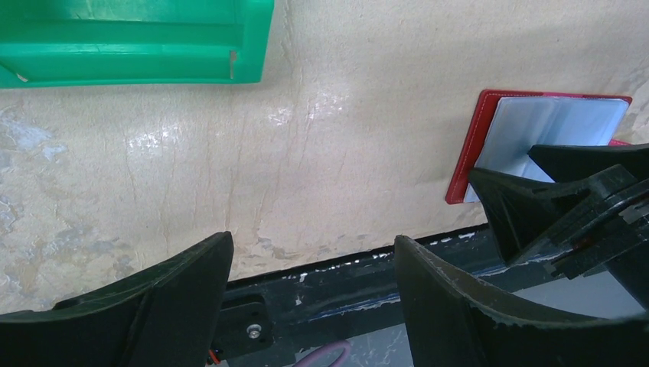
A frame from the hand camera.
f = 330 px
depth diff the surface at (x=404, y=90) - the surface at (x=86, y=123) (cm)	4.2
camera depth of the surface at (x=624, y=195) (cm)	15.0
which farther the surface at (x=564, y=58) or the surface at (x=73, y=157)	surface at (x=564, y=58)
line length the surface at (x=404, y=90) to the surface at (x=73, y=157) (cm)	21.9
line length the surface at (x=564, y=58) to the surface at (x=455, y=207) (cm)	14.7
depth to the surface at (x=455, y=207) (cm)	30.9
camera-to-surface at (x=285, y=251) distance (cm)	28.3
distance between the surface at (x=285, y=251) and the surface at (x=624, y=195) (cm)	22.5
